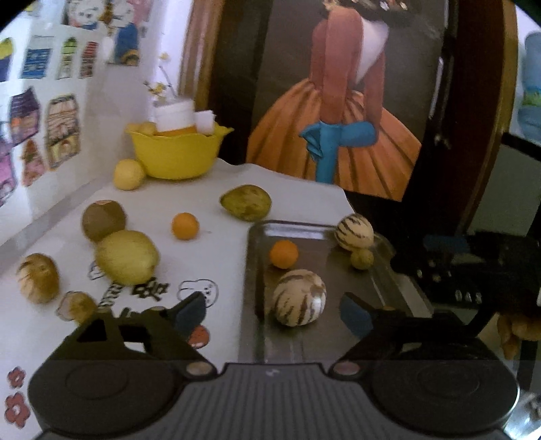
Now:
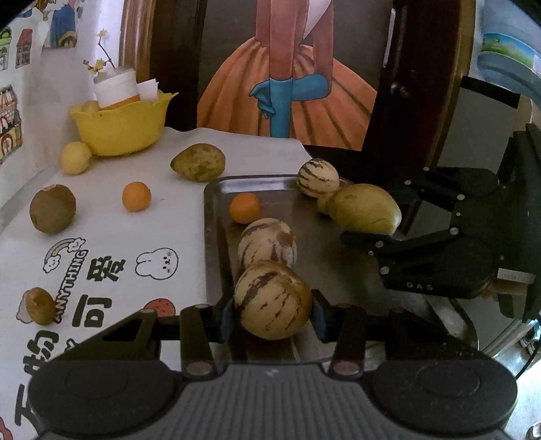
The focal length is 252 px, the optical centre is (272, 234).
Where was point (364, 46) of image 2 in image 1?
[412, 96]
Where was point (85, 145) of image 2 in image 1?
[138, 164]
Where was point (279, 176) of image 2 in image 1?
[319, 226]
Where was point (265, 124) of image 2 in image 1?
[312, 166]
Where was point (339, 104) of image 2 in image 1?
[384, 152]
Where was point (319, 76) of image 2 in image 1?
[367, 124]
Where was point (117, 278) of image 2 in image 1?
[160, 299]
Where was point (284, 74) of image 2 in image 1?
[334, 119]
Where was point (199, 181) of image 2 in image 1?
[245, 220]
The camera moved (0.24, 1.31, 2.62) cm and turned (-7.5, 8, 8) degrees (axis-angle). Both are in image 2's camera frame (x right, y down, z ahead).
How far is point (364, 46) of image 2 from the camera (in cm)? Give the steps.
In image 1: (412, 96)
Lens distortion: too large to triangulate
Depth ≈ 62.0 cm
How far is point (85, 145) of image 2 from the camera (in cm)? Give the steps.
In image 1: (138, 164)
Lens distortion: too large to triangulate
Depth ≈ 30.9 cm
